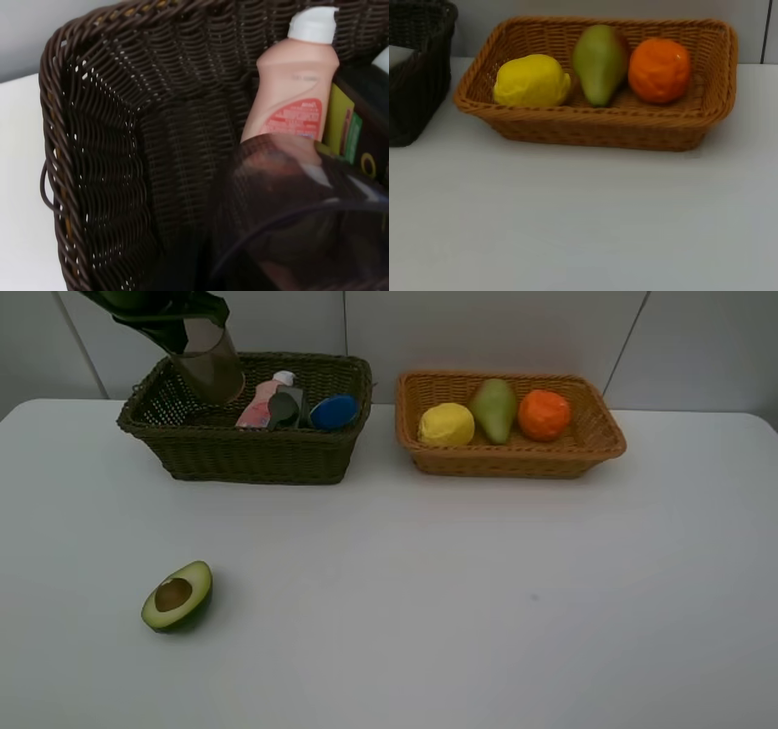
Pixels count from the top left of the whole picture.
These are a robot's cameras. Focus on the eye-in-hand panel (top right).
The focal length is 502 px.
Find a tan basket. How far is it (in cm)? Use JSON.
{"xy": [603, 125], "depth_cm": 52.9}
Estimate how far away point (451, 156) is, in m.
0.589
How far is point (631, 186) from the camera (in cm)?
53.2
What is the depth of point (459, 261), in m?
0.481
